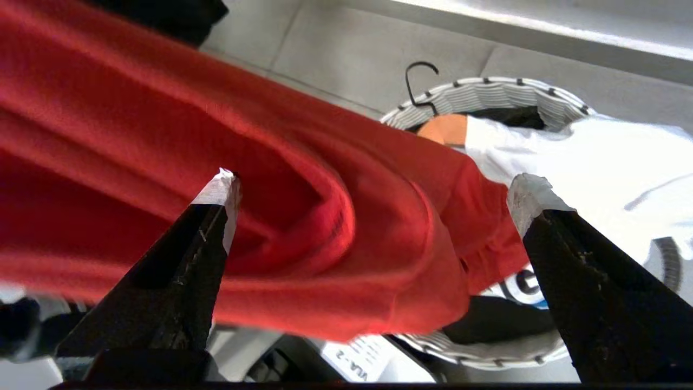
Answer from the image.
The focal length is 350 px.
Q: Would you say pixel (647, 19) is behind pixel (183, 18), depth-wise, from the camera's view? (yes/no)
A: Yes
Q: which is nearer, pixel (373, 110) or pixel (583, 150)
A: Pixel (583, 150)
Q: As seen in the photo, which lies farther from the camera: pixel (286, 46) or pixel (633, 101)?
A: Pixel (286, 46)
